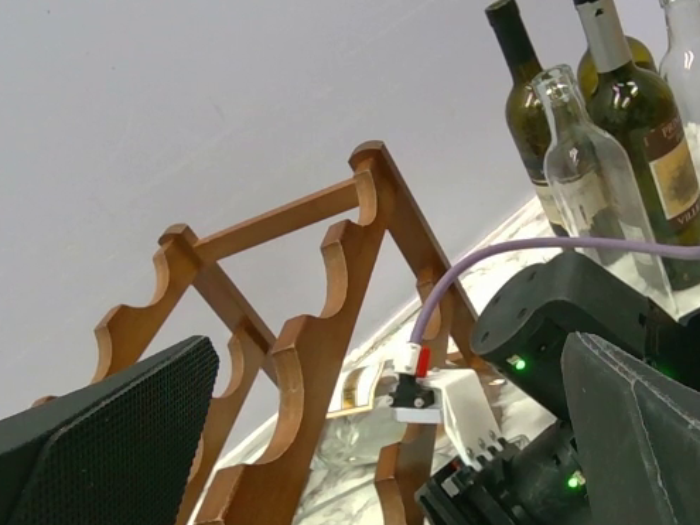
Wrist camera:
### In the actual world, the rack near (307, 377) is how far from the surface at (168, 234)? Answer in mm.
308

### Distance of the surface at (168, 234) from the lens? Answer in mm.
570

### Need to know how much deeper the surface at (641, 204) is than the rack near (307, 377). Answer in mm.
185

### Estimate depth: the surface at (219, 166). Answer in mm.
652

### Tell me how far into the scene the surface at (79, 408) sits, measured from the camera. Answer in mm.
100

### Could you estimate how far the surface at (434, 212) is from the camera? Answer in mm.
782

